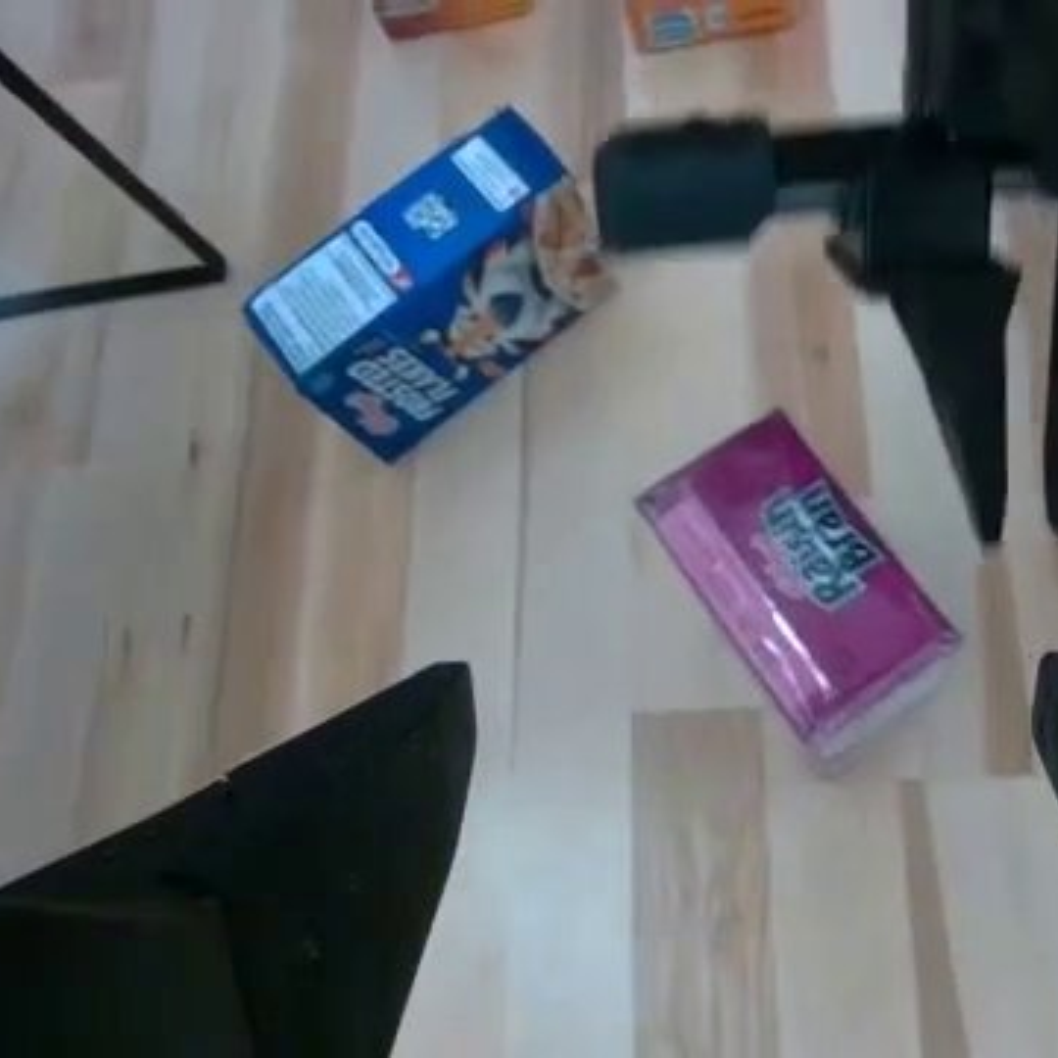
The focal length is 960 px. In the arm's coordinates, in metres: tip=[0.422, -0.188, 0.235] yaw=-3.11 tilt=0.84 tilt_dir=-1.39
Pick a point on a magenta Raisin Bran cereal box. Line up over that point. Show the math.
Magenta Raisin Bran cereal box: at (841, 633)
Spot straight below the gripper: (810, 912)
Offset right in the image: about 0.014 m
Offset up in the image: about 0.045 m
Image right, in the arm's axes = (cos(yaw), sin(yaw)) = (cos(-3.11), sin(-3.11)) = (-1.000, -0.032)
Image up, in the arm's axes = (-sin(yaw), cos(yaw)) = (0.032, -1.000)
Move = offset right * image right + offset up * image up = 0.014 * (-1.000, -0.032) + 0.045 * (0.032, -1.000) = (-0.013, -0.045) m
New position = tip + move = (0.422, -0.188) + (-0.013, -0.045) = (0.409, -0.233) m
Length of the move = sqrt((-0.013)^2 + (-0.045)^2) = 0.047 m
Lined up to begin with (within 0.02 m)? 0.047 >= 0.02, so no
